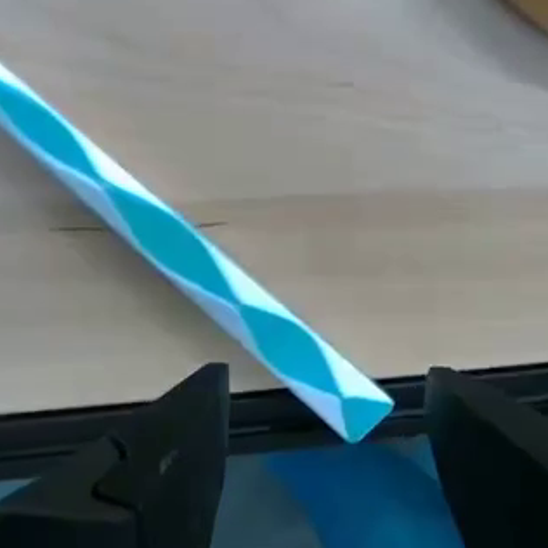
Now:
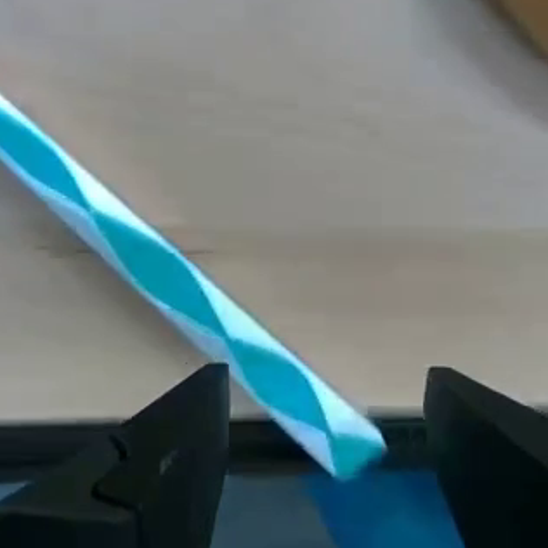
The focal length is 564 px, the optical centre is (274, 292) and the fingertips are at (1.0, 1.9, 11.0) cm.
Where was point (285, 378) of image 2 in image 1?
[299, 343]
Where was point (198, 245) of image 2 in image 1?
[211, 218]
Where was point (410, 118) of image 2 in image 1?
[403, 85]
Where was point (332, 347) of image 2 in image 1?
[337, 312]
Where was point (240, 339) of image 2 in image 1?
[254, 306]
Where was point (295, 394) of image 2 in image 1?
[309, 359]
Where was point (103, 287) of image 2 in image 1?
[117, 267]
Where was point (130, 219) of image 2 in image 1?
[143, 193]
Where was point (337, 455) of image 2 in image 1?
[348, 417]
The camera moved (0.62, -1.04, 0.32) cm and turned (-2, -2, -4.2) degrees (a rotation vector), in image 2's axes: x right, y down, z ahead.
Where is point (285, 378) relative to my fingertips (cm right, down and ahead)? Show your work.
Match in image 1: (299, 343)
Lens distortion: small
With the camera's turn undone = (299, 343) rotated by (2, 2, 4.2) degrees = (316, 326)
Parallax in y = 326 - 378 = -52 px
Pixels from centre = 326 - 292 = 34 px
Depth = (focal length * move down - pixels from centre * move ahead) / parallax = (564 * (-1.04) - 34 * 0.32) / (-52) = (-586.56 - 10.88) / (-52) = -597.44 / (-52) = 11.5 cm
Right of the camera = (x - centre x) * depth / focal length = (285 - 274) * 11.5 / 564 = 0.2 cm
Down from the camera = (y - centre y) * depth / focal length = (378 - 292) * 11.5 / 564 = 1.8 cm
Offset = (right, down, depth) - fingertips = (0.2, 1.8, 11.5) - (1.0, 1.9, 11.0) = (-0.8, -0.1, 0.5) cm
Between the fingers? maybe
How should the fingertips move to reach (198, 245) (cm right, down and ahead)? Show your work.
Match in image 1: (211, 218)
Lens distortion: small
With the camera's turn undone = (211, 218) rotated by (2, 2, 4.2) degrees = (237, 194)
Parallax in y = 194 - 245 = -51 px
Pixels from centre = 194 - 292 = -98 px
Depth = (focal length * move down - pixels from centre * move ahead) / parallax = (564 * (-1.04) - (-98) * 0.32) / (-51) = (-586.56 - (-31.36)) / (-51) = -555.2 / (-51) = 10.9 cm
Right of the camera = (x - centre x) * depth / focal length = (198 - 274) * 10.9 / 564 = -1.5 cm
Down from the camera = (y - centre y) * depth / focal length = (245 - 292) * 10.9 / 564 = -0.9 cm
Offset = (right, down, depth) - fingertips = (-1.5, -0.9, 10.9) - (1.0, 1.9, 11.0) = (-2.5, -2.8, -0.1) cm
Between the fingers? no
